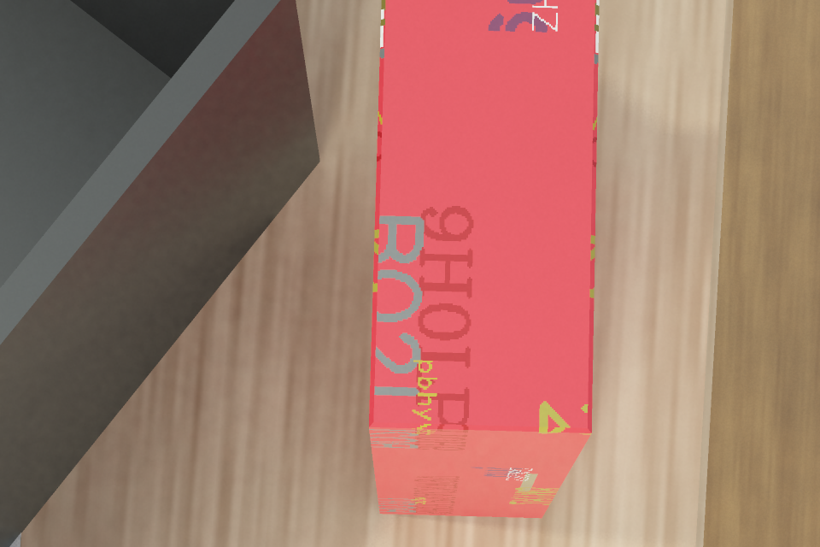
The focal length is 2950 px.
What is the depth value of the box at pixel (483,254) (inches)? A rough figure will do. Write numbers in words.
Twenty inches.
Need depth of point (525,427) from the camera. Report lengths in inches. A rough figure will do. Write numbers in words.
Twenty inches.
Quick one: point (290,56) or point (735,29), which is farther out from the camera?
Point (735,29).
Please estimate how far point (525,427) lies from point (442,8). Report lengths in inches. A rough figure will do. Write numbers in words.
Three inches.
